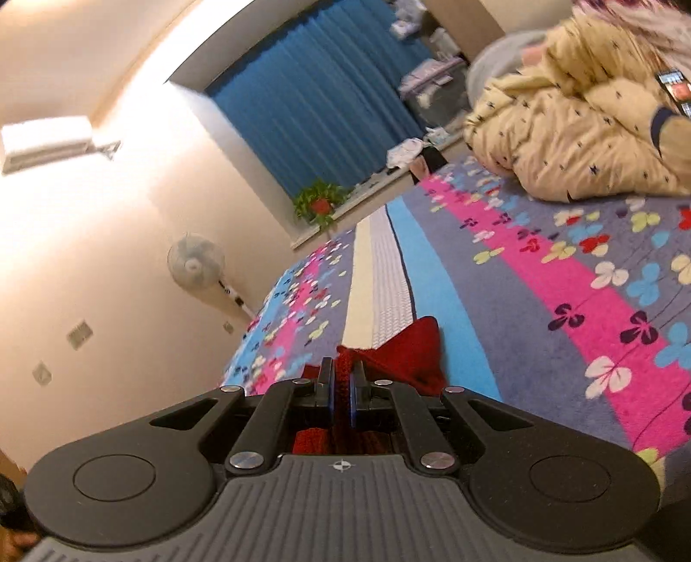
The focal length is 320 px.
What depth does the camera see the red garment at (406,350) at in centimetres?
Looks like 53 cm.
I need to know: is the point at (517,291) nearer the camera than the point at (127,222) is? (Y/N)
Y.
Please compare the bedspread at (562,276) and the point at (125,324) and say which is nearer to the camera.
The bedspread at (562,276) is nearer.
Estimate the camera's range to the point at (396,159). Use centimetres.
Around 230 cm.
